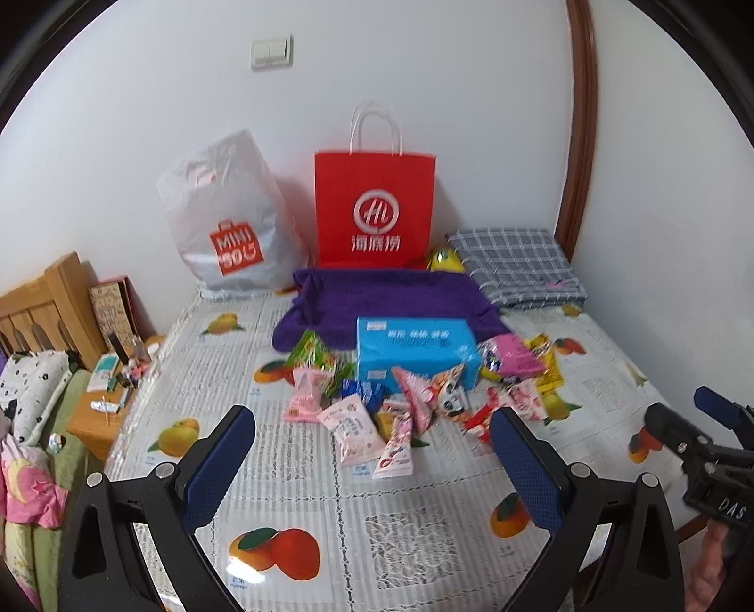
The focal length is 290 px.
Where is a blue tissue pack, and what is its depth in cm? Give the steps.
Position in the image: (425, 347)
Edge pixels: (357, 354), (479, 356)
Size in pixels = sqrt((479 - 357)**2 + (356 - 354)**2) = 122 px
True size ~ 14.9 cm
Distance = focal length * true size / size in pixels = 290 * 14.9 / 122 = 35.4 cm
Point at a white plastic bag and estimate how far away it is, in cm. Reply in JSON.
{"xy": [234, 232], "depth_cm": 45.9}
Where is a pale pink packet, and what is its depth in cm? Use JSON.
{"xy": [349, 422], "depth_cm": 29.1}
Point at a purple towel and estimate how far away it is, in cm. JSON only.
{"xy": [333, 298], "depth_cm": 54.0}
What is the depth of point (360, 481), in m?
0.26
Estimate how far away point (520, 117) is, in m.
0.51
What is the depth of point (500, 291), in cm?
53.0
